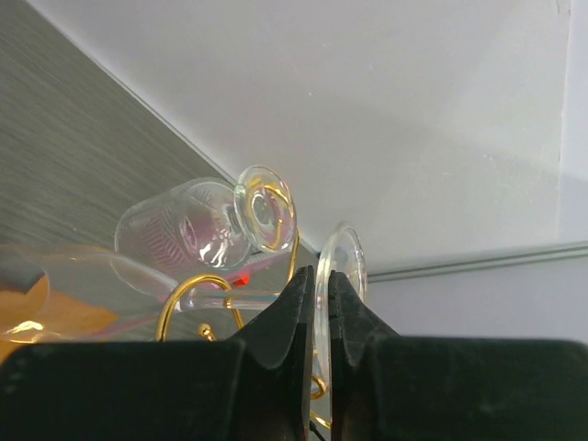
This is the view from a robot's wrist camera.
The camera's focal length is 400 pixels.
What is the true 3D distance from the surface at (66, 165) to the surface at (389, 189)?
56.2 centimetres

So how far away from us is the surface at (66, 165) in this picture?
49.9 centimetres

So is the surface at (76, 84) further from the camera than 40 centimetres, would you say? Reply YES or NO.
YES

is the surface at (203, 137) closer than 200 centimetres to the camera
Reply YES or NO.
YES

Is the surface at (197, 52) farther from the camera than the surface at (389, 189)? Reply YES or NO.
NO

